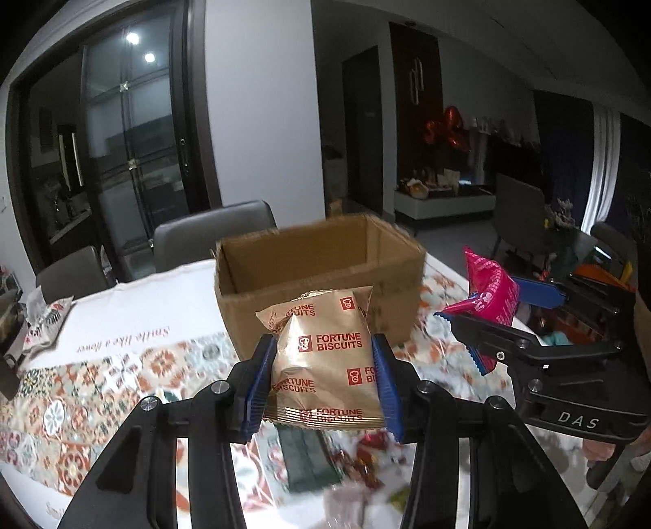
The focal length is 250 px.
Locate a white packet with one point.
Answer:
(45, 321)

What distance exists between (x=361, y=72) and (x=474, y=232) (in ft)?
7.645

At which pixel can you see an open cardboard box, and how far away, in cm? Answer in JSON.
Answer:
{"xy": [318, 280], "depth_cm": 23.2}

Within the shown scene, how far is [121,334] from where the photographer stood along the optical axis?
14.87 inches

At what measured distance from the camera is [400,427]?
0.069 m

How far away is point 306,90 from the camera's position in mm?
1078

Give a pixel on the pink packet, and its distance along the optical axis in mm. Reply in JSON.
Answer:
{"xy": [490, 301], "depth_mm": 124}

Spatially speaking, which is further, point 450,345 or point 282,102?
point 282,102

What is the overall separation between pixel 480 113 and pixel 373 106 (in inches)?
57.28

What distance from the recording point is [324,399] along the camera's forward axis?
9.3 centimetres

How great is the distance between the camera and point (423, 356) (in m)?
0.323

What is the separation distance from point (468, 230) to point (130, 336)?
2.944 metres

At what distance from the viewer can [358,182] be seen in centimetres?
323.6

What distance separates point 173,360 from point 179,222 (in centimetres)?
43.6

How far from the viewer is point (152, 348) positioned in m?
0.353

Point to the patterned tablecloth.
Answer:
(101, 386)

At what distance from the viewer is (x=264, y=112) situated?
1.074 m

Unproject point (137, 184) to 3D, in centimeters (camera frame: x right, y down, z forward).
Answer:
(-106.1, -53.0, 107.6)

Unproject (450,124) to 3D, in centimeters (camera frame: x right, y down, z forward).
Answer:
(138.8, -165.9, 209.4)

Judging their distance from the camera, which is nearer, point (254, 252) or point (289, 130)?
point (254, 252)

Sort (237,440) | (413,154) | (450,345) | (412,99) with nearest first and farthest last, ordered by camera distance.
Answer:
(237,440) → (450,345) → (412,99) → (413,154)
